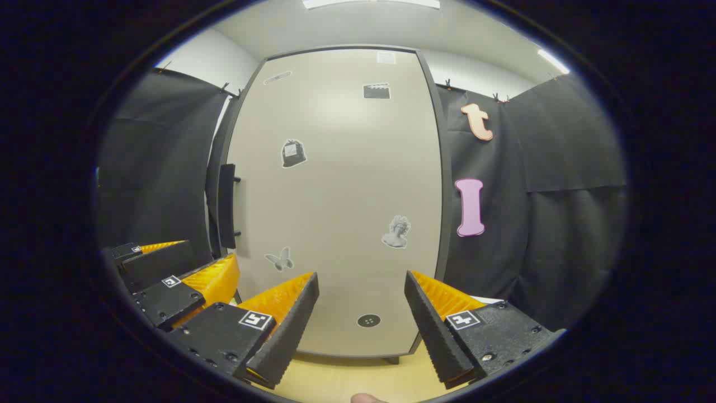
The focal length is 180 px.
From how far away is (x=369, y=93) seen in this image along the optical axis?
251mm

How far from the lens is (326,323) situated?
0.851 ft

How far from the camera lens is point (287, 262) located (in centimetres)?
25.8

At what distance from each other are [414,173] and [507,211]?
30.77 inches

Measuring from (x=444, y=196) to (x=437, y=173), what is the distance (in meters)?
0.041

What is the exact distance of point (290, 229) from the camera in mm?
256

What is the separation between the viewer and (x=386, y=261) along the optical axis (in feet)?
0.834

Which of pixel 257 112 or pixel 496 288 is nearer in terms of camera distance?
pixel 257 112

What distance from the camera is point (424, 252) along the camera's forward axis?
0.252 meters

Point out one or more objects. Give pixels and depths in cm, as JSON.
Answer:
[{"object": "bust", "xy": [397, 232], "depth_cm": 25.2}]

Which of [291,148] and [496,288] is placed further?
[496,288]

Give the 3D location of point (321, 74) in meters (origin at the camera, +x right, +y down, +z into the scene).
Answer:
(-0.073, -0.292, 0.255)

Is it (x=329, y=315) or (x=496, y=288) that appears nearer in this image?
(x=329, y=315)

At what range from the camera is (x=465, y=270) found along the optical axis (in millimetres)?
831

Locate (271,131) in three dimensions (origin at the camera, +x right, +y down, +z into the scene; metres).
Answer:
(-0.151, -0.144, 0.254)

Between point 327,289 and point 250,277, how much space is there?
14.7 centimetres

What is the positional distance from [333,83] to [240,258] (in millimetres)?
398

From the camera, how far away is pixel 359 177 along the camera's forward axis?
25.2 centimetres
